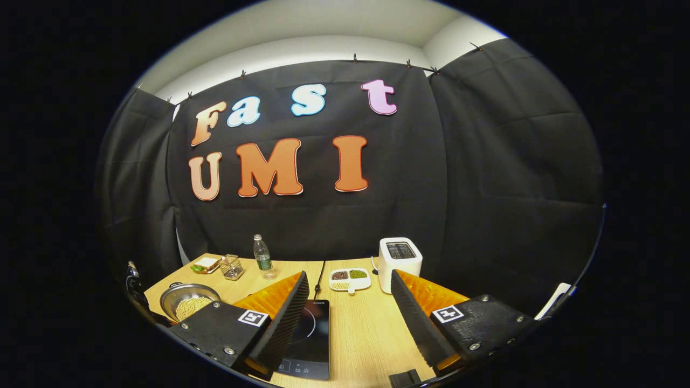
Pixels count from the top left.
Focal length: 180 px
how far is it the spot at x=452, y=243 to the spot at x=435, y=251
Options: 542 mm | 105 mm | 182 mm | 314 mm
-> 105 mm
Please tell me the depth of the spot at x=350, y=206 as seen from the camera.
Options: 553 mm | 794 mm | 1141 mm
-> 794 mm
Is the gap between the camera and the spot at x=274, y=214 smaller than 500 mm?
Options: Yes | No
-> No
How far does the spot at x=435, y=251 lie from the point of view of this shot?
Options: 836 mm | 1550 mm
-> 836 mm
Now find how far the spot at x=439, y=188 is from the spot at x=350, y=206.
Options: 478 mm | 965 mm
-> 478 mm
